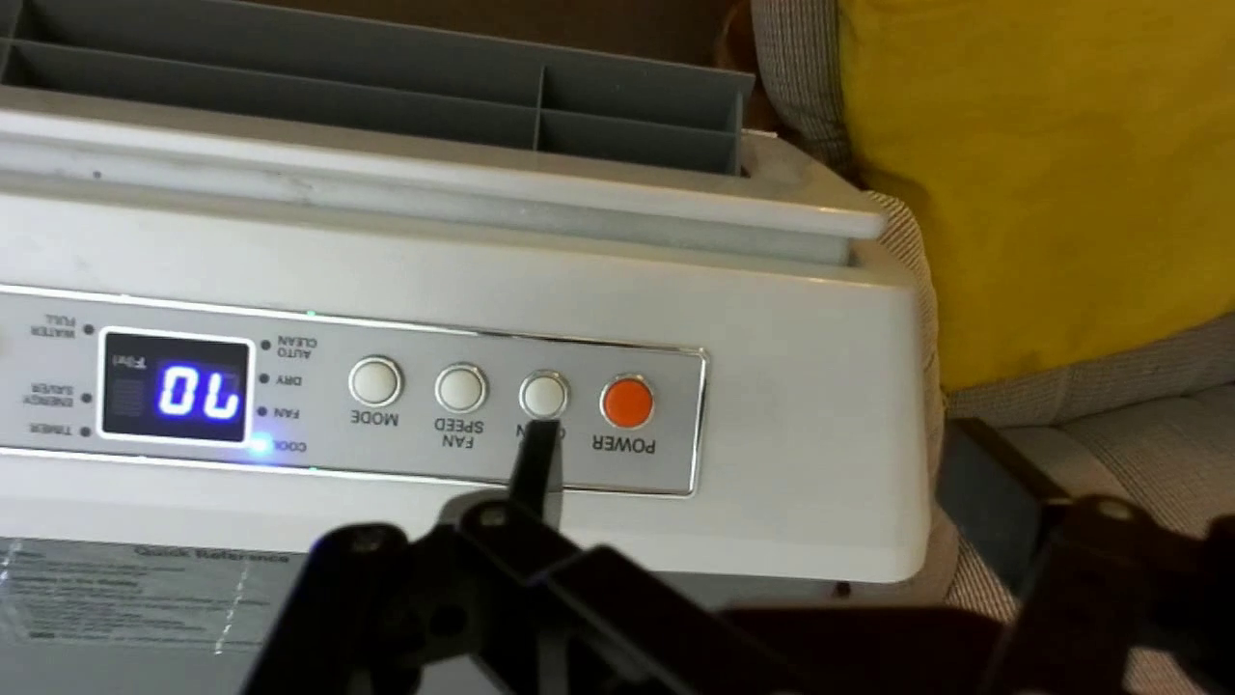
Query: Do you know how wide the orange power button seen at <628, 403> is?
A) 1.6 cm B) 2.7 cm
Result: A
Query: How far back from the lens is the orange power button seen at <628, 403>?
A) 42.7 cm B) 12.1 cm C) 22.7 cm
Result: C
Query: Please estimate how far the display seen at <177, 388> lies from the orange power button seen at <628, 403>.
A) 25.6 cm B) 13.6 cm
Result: B
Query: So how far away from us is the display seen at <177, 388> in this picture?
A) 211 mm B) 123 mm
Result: A
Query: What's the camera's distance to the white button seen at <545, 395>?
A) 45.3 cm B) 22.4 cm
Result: B
